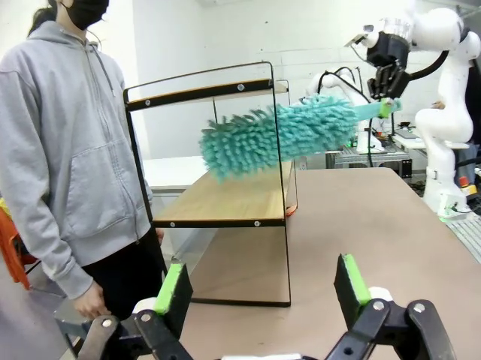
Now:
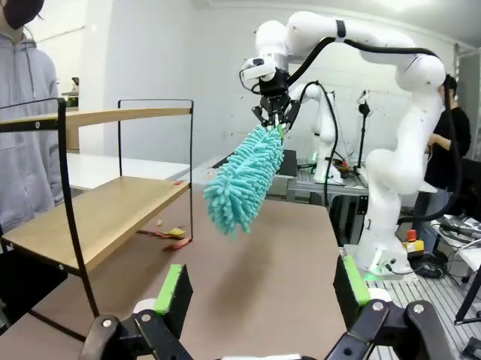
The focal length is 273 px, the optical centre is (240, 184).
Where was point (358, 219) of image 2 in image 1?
hidden
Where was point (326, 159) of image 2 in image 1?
[366, 130]
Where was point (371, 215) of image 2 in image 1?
[435, 167]
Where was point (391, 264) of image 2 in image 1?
[455, 206]
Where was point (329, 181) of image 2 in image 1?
[372, 150]
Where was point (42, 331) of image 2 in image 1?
[202, 314]
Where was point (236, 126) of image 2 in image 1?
hidden
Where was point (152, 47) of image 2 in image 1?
[174, 50]
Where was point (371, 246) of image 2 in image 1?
[437, 193]
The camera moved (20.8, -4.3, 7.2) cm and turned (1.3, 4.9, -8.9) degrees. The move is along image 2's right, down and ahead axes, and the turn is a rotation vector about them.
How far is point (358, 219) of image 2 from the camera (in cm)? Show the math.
Same point in image 1: hidden, so can't triangulate
Estimated depth ≈ 184.2 cm
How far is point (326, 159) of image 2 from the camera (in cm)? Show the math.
Same point in image 1: (366, 130)
Lens distortion: too large to triangulate
Estimated depth ≈ 187.8 cm
